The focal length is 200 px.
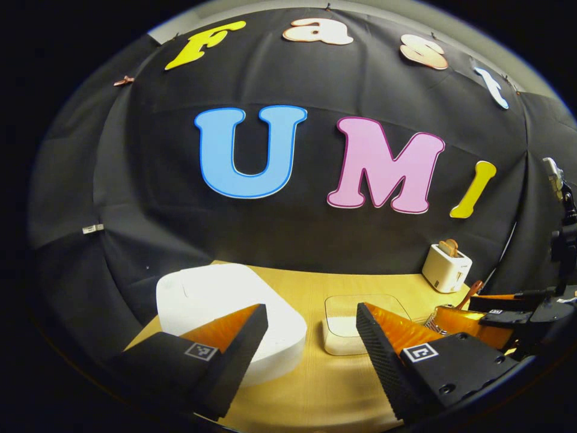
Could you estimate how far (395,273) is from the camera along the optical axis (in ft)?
2.259

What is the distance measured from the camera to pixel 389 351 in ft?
0.205

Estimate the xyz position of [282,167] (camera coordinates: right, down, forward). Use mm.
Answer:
(-18, -154, 518)

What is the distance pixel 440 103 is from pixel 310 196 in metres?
0.559

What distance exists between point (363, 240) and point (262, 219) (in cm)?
34.6

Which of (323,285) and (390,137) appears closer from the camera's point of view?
(390,137)

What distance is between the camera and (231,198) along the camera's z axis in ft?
1.904

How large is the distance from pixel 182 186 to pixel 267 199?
0.993 ft

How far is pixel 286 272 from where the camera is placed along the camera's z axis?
0.734 m

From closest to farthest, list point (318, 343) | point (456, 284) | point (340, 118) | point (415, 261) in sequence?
point (318, 343)
point (340, 118)
point (456, 284)
point (415, 261)

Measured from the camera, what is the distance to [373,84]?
38.1 centimetres

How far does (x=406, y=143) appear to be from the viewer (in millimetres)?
439

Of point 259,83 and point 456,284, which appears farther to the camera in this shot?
point 456,284

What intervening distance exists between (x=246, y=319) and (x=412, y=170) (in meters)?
0.584

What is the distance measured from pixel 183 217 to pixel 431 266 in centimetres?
99.8

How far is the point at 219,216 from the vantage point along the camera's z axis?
62.0 cm

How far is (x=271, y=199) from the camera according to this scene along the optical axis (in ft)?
1.868

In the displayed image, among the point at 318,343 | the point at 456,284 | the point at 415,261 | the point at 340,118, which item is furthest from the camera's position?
the point at 415,261

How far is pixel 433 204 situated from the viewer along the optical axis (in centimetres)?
51.5

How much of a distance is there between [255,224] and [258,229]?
0.079 feet

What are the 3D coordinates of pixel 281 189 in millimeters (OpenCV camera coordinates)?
(-21, -88, 552)

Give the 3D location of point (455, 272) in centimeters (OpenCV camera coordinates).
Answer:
(59.4, 23.0, 47.0)
